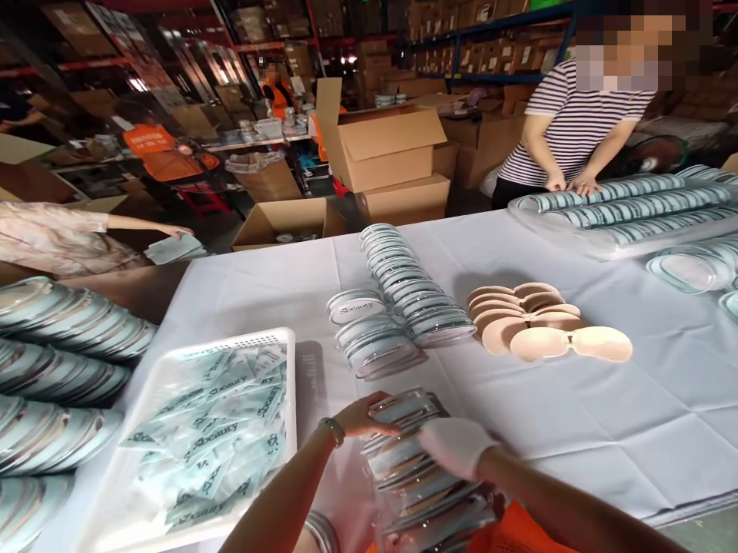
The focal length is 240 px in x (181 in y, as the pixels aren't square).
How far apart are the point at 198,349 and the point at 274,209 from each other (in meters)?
1.620

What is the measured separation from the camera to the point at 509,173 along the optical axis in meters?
1.146

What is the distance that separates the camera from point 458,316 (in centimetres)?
60.6

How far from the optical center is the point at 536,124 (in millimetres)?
930

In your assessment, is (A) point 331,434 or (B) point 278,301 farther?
(B) point 278,301

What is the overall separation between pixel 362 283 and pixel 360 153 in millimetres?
1218

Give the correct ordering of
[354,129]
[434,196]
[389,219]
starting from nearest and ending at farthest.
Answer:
[354,129]
[434,196]
[389,219]

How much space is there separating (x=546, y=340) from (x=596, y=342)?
0.123m

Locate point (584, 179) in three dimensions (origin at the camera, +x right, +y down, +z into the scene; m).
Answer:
(0.874, -0.524, 0.948)

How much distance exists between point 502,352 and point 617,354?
0.890ft

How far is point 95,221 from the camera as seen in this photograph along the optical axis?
48.80 inches

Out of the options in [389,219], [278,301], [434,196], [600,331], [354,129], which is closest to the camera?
[600,331]

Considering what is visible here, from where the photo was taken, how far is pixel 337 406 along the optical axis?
0.545 m

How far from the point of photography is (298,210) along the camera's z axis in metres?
1.923

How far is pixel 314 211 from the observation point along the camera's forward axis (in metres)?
1.853

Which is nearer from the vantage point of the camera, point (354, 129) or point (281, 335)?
point (281, 335)

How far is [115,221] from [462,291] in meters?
1.648

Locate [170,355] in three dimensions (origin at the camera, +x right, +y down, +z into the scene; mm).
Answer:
(-497, 263, 639)

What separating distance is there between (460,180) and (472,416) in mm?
2954

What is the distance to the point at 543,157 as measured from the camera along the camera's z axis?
96.7 centimetres

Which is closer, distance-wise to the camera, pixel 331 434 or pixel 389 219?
pixel 331 434

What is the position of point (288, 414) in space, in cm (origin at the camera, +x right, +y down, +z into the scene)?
(-15.3, 35.0, 47.1)

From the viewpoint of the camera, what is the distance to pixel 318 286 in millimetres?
885
